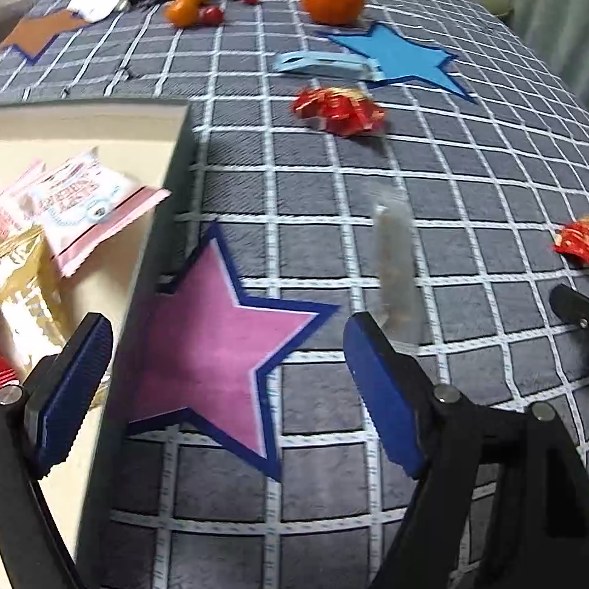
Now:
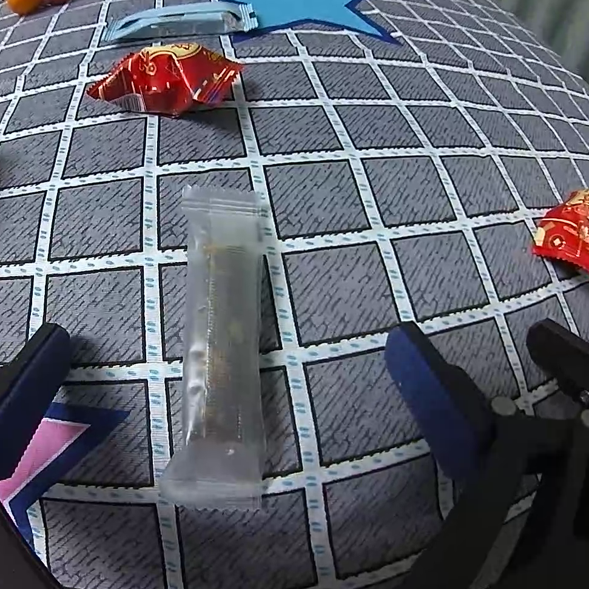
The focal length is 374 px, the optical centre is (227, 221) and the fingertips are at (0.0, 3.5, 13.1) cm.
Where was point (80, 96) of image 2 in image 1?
[269, 110]
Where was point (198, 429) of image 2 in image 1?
[389, 314]
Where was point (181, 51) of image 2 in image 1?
[356, 96]
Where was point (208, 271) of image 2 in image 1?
[386, 229]
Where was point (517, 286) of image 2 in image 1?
[542, 266]
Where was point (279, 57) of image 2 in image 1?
[401, 105]
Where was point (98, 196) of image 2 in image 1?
[304, 179]
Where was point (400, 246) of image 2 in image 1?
[477, 232]
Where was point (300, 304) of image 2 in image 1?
[427, 255]
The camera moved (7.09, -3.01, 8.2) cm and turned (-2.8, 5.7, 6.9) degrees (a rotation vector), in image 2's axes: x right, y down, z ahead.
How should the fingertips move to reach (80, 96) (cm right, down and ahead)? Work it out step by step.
Same point in image 1: (269, 110)
Lens distortion: too large to triangulate
Depth by eye ≈ 17.8 cm
Right of the camera ≈ -7.8 cm
Down from the camera ≈ -6.6 cm
Offset = (right, down, depth) - fingertips = (-7.8, -6.6, 17.8) - (0.0, 3.5, 13.1) = (-7.8, -10.1, 4.7) cm
If I closed now, would that point be between the fingertips? no
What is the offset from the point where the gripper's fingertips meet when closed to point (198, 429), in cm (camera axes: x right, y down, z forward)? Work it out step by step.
Same point in image 1: (389, 314)
Lens distortion: too large to triangulate
Depth by eye ≈ 9.2 cm
Right of the camera ≈ -0.8 cm
Down from the camera ≈ 5.8 cm
Offset = (right, down, depth) - fingertips = (-0.8, 5.8, 9.2) - (0.0, 3.5, 13.1) = (-0.8, 2.3, -3.9) cm
If I closed now, would that point be between the fingertips? maybe
